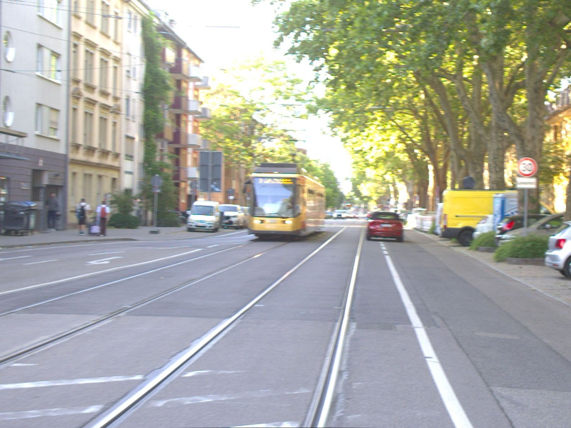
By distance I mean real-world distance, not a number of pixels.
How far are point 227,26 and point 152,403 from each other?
42133mm

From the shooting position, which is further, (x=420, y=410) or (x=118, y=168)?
(x=118, y=168)

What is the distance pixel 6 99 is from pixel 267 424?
43.6 metres

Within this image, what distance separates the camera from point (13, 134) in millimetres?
51515

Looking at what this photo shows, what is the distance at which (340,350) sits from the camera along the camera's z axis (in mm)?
13366

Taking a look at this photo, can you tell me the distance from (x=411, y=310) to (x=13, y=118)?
3576 cm

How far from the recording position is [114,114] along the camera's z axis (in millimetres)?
71352

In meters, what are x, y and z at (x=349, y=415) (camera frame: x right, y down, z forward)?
(0.48, 1.49, 9.10)

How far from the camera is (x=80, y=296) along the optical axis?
786 inches

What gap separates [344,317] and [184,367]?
5.98m

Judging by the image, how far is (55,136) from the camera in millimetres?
58054

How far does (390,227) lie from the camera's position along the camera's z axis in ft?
189

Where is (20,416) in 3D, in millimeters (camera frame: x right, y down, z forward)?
(-1899, 1441, 8732)

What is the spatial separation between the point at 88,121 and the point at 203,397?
56.7 m

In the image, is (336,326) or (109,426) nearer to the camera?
(109,426)

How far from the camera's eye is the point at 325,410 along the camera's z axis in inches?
374

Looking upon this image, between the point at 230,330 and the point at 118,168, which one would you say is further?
the point at 118,168

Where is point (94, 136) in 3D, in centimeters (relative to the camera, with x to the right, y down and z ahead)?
(-1051, -425, 6718)

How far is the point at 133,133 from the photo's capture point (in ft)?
251

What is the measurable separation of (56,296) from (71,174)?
42339 millimetres

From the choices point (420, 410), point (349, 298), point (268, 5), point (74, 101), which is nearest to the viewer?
point (420, 410)

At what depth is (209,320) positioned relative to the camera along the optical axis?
1629 cm

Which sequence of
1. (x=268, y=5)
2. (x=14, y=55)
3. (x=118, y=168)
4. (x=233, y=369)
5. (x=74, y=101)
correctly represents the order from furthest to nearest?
(x=118, y=168)
(x=268, y=5)
(x=74, y=101)
(x=14, y=55)
(x=233, y=369)
